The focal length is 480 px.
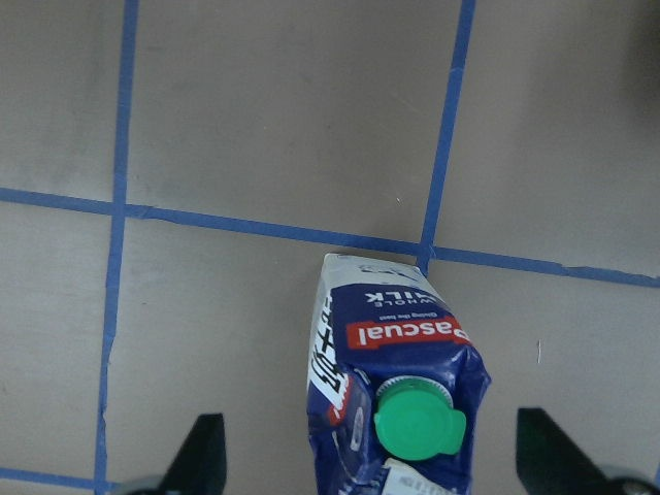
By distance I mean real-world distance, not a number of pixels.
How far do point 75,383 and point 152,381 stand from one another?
2.46 inches

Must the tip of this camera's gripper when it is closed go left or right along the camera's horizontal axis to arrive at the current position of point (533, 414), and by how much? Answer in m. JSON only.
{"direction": "right", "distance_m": 0.046}

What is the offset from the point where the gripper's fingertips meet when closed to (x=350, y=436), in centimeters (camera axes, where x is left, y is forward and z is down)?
(0.4, 5.0, 2.5)

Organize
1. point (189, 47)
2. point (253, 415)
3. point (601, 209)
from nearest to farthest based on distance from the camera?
point (189, 47) → point (601, 209) → point (253, 415)

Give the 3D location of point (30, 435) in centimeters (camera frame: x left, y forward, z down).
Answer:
(25.2, 39.8, 15.7)

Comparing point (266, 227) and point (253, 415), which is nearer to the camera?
point (266, 227)

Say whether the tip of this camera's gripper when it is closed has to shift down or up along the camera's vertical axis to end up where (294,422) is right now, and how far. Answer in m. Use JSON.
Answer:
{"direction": "down", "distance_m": 0.087}

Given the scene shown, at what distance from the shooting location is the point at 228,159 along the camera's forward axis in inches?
14.12

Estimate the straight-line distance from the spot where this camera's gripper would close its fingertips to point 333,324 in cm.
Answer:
7.2

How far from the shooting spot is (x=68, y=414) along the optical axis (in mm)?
395

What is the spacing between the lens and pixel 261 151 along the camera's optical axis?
358mm

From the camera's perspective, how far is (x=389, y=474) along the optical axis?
0.196 meters

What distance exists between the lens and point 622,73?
0.351 meters

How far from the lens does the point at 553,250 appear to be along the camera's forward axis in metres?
0.374

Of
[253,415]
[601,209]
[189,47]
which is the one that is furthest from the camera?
[253,415]

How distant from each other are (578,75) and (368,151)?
16.2 cm

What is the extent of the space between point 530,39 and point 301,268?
0.781 feet

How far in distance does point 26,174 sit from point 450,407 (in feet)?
1.131

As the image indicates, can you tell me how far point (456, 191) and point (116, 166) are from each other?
25.7cm

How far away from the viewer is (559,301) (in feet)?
1.251

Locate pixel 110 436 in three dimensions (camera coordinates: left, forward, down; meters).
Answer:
(0.184, 0.399, 0.158)

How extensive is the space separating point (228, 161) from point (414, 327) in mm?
210

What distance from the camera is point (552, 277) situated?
37.8 centimetres

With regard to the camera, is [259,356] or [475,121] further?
[259,356]

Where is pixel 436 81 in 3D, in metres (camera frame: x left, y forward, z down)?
(-0.076, 0.350, -0.121)

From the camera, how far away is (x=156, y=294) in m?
0.377

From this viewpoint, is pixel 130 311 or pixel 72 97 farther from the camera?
pixel 130 311
